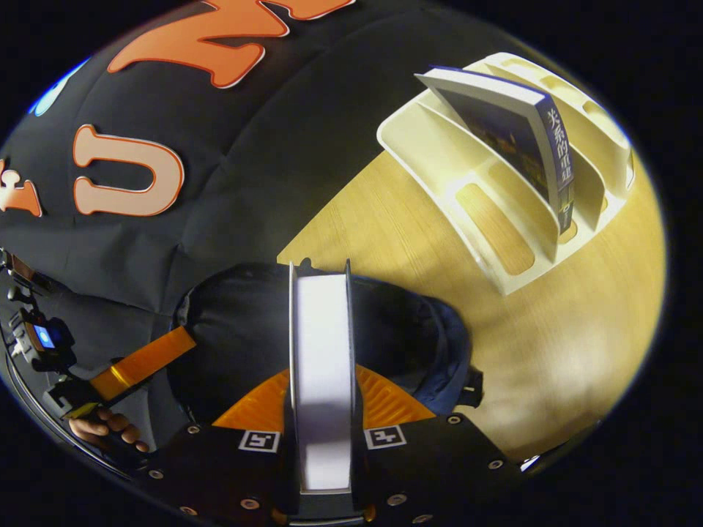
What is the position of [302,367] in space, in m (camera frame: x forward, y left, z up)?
(0.112, 0.024, -0.063)

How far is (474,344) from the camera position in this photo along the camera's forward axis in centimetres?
31.5

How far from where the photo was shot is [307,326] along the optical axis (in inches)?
4.87

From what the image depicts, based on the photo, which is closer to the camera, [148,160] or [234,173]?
[148,160]

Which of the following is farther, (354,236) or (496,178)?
(354,236)

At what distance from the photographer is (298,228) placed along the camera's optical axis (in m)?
0.687

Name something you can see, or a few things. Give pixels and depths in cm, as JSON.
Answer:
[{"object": "cream bookshelf", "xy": [501, 241], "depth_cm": 31.1}, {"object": "white book", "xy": [320, 344], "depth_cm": 12.0}]

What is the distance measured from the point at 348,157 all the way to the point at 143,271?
0.668 metres

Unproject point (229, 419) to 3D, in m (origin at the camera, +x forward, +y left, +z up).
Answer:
(0.068, 0.048, -0.076)

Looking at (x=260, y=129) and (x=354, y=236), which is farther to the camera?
(x=354, y=236)

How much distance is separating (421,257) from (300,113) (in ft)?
1.249

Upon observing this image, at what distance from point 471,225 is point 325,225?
384mm

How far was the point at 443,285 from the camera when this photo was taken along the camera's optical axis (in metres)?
0.367

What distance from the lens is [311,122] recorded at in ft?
1.279

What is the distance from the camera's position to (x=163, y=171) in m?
0.332

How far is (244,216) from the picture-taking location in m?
0.554

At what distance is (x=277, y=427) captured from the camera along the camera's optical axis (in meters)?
0.070

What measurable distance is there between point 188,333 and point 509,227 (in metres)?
0.461
